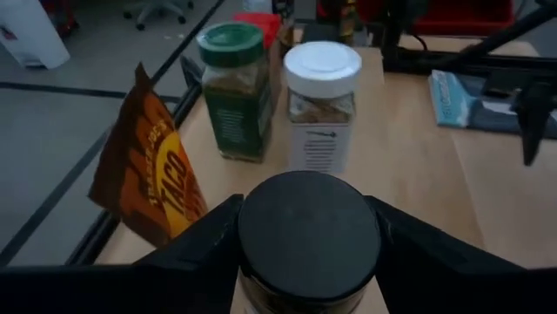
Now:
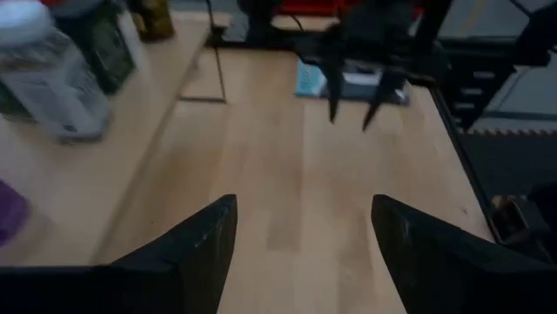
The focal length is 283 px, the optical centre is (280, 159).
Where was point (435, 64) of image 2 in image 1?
out of view
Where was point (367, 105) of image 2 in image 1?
[519, 139]
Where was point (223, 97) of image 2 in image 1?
hidden
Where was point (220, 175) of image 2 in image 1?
hidden
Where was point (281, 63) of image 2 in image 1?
[407, 86]
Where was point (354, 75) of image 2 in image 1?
[497, 102]
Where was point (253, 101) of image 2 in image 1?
[391, 129]
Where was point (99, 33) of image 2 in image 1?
hidden
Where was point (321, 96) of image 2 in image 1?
[467, 127]
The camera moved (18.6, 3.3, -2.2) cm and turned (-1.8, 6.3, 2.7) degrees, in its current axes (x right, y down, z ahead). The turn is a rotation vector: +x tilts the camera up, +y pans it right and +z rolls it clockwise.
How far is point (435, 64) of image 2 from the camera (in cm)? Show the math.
In image 1: out of view, so can't triangulate
Estimated depth ~ 31.7 cm
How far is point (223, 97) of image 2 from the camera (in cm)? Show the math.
In image 1: hidden, so can't triangulate
Estimated depth ~ 53.1 cm
